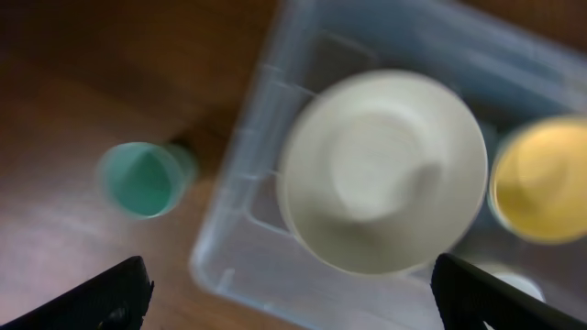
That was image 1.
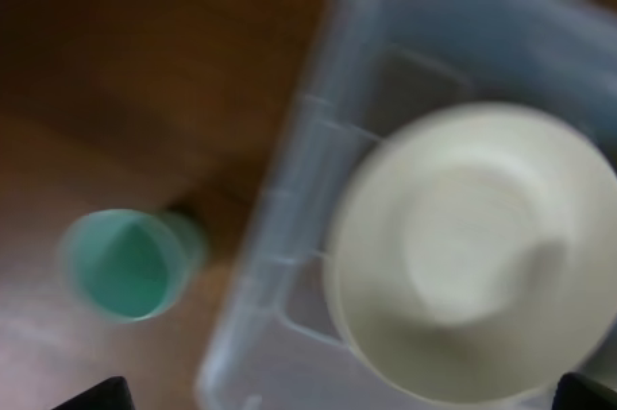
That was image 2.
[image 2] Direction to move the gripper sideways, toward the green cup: left.
